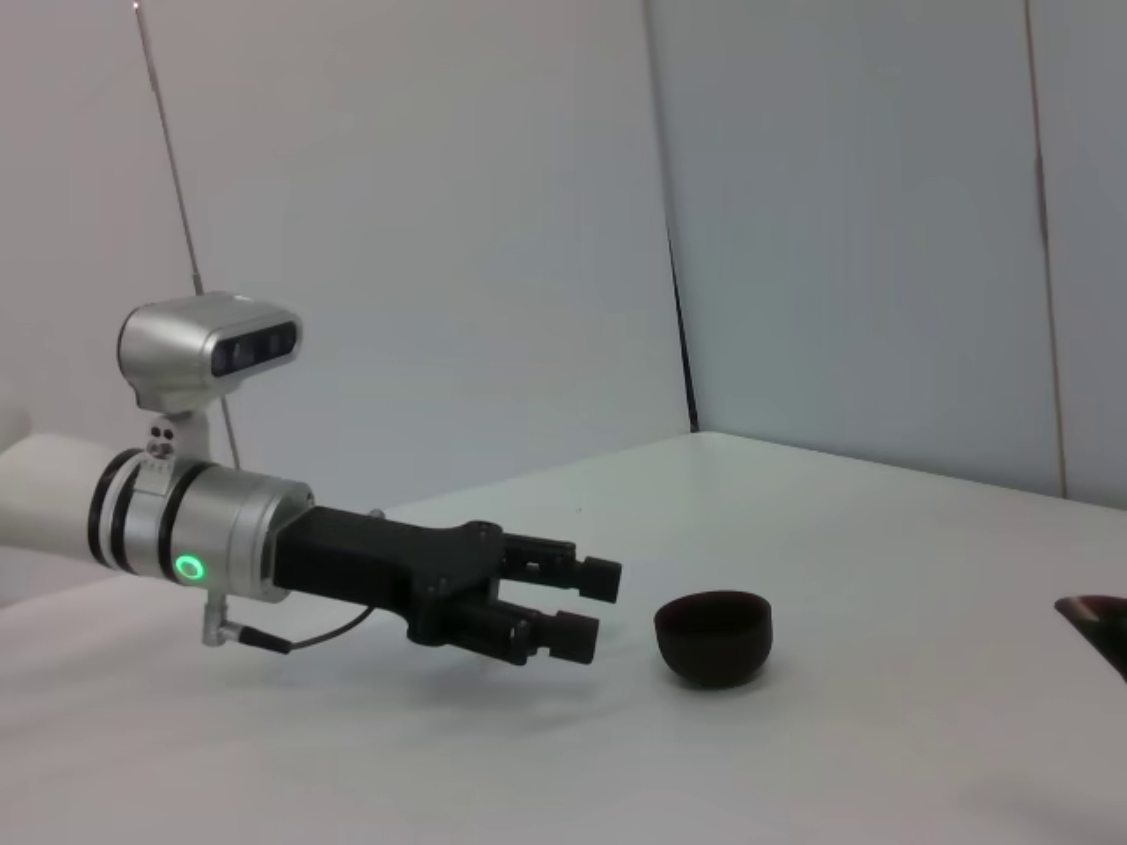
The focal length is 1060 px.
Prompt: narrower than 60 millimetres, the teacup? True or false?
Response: true

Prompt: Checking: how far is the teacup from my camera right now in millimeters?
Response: roughly 478 millimetres

